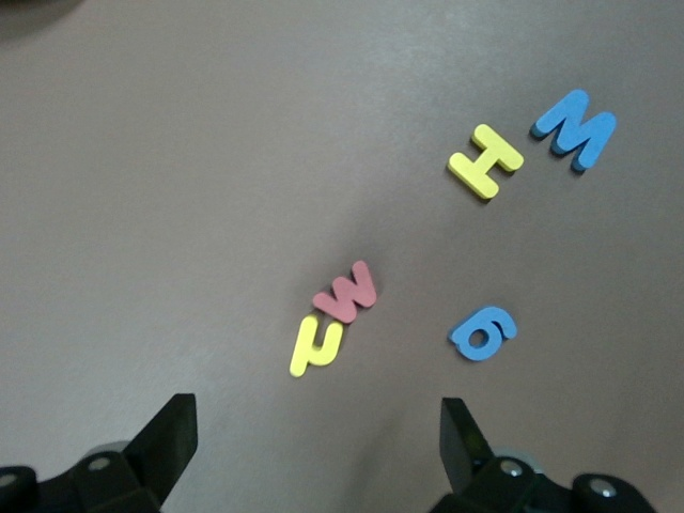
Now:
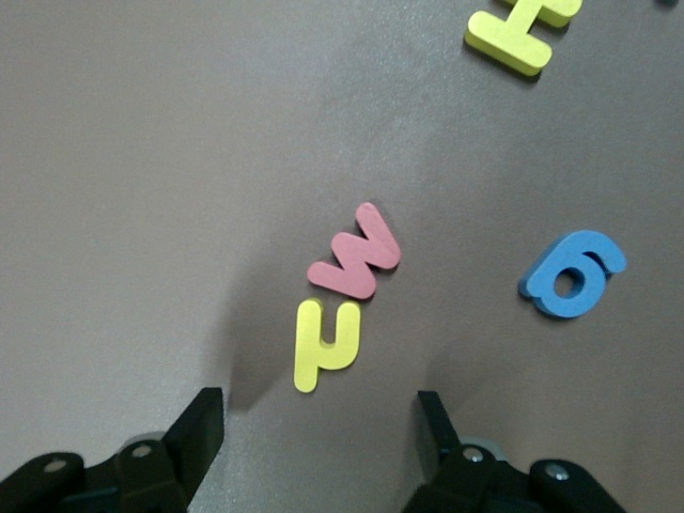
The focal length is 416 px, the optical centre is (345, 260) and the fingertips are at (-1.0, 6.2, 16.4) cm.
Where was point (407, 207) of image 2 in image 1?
[387, 268]
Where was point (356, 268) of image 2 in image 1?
[345, 302]
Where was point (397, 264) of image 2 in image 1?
[372, 304]
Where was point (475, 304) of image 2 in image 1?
[418, 339]
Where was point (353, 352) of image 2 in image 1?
[332, 355]
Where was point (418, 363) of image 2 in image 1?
[373, 371]
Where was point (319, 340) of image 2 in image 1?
[312, 344]
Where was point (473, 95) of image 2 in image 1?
[445, 203]
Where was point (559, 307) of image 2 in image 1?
[469, 352]
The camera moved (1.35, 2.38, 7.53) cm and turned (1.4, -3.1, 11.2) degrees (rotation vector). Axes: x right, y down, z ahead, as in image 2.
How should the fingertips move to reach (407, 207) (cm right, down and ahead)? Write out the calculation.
Same point in image 1: (387, 268)
Lens distortion: small
Corrected for the turn = (387, 268) rotated by (-1.4, 3.1, -11.2) degrees = (412, 268)
Parallax in y = 268 − 207 = 61 px
Pixels from centre = 268 − 260 = 8 px
Depth = (focal length × move down − pixels from centre × move ahead) / parallax = (416 × 2.38 − 8 × 7.53) / 61 = (990.08 − 60.24) / 61 = 929.84 / 61 = 15.2 cm
Right of the camera = (x − centre x) × depth / focal length = (407 − 345) × 15.2 / 416 = 2.3 cm
Down from the camera = (y − centre y) × depth / focal length = (207 − 260) × 15.2 / 416 = -1.9 cm
Offset = (right, down, depth) − fingertips = (2.3, -1.9, 15.2) − (-1.0, 6.2, 16.4) = (3.3, -8.1, -1.2) cm
Between the fingers? no
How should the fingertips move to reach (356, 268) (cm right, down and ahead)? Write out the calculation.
Same point in image 1: (345, 302)
Lens distortion: small
Corrected for the turn = (345, 302) rotated by (-1.4, 3.1, -11.2) degrees = (377, 309)
Parallax in y = 309 − 268 = 41 px
Pixels from centre = 309 − 260 = 49 px
Depth = (focal length × move down − pixels from centre × move ahead) / parallax = (416 × 2.38 − 49 × 7.53) / 41 = (990.08 − 368.97) / 41 = 621.11 / 41 = 15.1 cm
Right of the camera = (x − centre x) × depth / focal length = (356 − 345) × 15.1 / 416 = 0.4 cm
Down from the camera = (y − centre y) × depth / focal length = (268 − 260) × 15.1 / 416 = 0.3 cm
Offset = (right, down, depth) − fingertips = (0.4, 0.3, 15.1) − (-1.0, 6.2, 16.4) = (1.4, -5.9, -1.3) cm
Between the fingers? no
